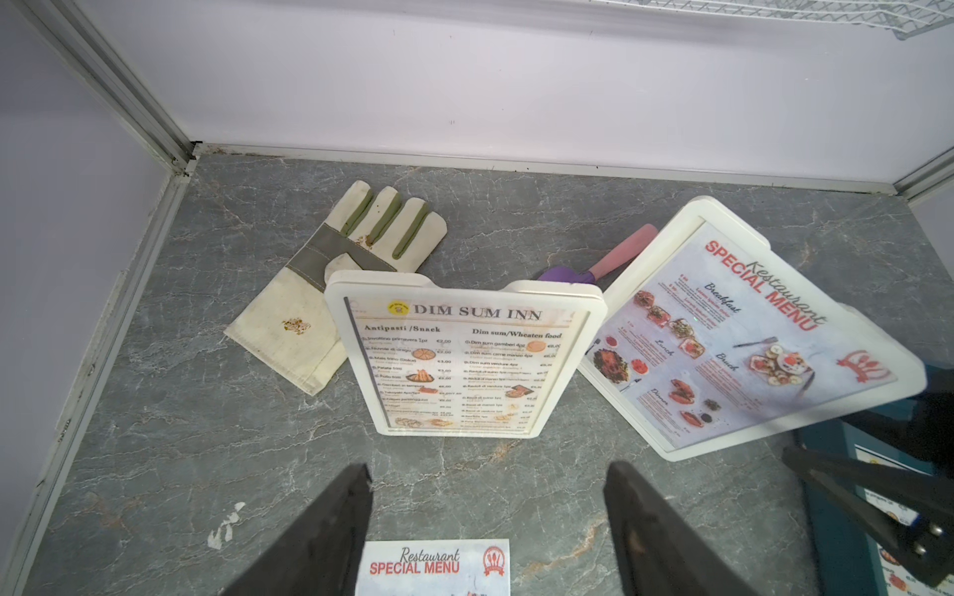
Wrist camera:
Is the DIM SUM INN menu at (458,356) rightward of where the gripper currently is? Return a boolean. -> false
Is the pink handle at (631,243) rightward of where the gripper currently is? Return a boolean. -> true
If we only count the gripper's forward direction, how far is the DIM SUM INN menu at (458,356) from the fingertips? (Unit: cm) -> 13.4
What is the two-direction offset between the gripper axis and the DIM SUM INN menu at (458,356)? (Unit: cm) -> left 1.6 / down 5.9
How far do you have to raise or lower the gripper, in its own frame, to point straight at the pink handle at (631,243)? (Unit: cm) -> down 5.6
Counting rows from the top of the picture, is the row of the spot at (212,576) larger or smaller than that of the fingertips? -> larger
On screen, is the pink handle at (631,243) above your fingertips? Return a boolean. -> true
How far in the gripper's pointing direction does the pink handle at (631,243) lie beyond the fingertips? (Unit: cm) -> 35.9
